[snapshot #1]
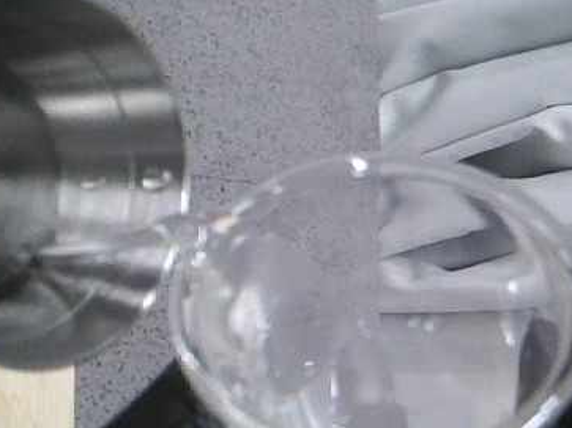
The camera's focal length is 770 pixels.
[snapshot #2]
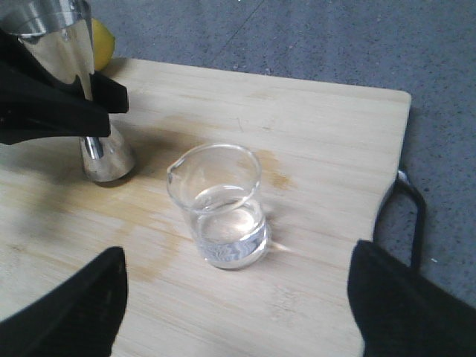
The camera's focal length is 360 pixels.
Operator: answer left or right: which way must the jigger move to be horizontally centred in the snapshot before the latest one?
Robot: right
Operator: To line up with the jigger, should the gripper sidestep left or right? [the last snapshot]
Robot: left
